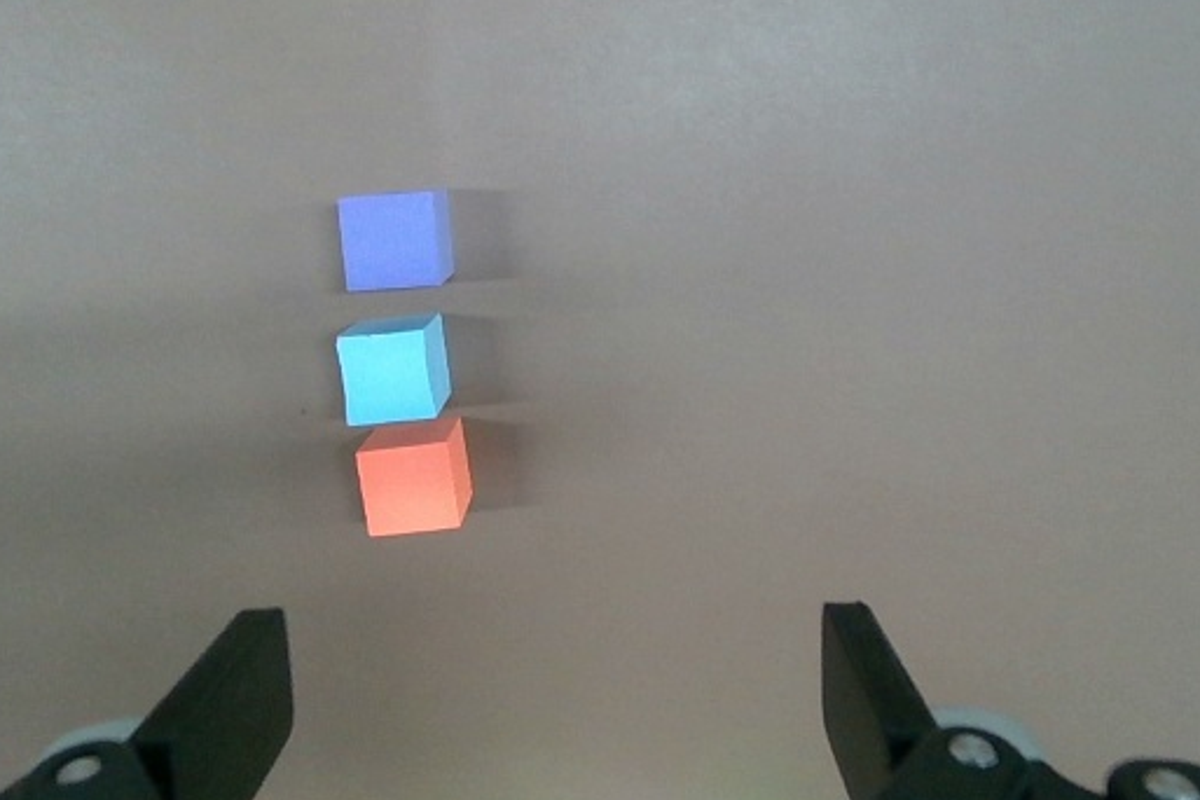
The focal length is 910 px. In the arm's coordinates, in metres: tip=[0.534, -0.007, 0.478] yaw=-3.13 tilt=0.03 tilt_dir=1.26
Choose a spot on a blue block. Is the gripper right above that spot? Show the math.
Blue block: at (394, 363)
Spot straight below the gripper: (601, 275)
Error right in the image ≈ -0.135 m
Error up in the image ≈ -0.048 m
Image right, in the arm's axes = (cos(yaw), sin(yaw)) = (cos(-3.13), sin(-3.13)) = (-1.000, -0.012)
Image up, in the arm's axes = (-sin(yaw), cos(yaw)) = (0.012, -1.000)
Move = error right × image right + error up × image up = -0.135 × (-1.000, -0.012) + (-0.048) × (0.012, -1.000) = (0.134, 0.050) m
Goal = tip + move = (0.534, -0.007) + (0.134, 0.050) = (0.668, 0.043) m
Length of the move = √(0.134² + 0.050²) = 0.143 m
Lined up (within 0.02 m)? 0.143 ≥ 0.02, so no
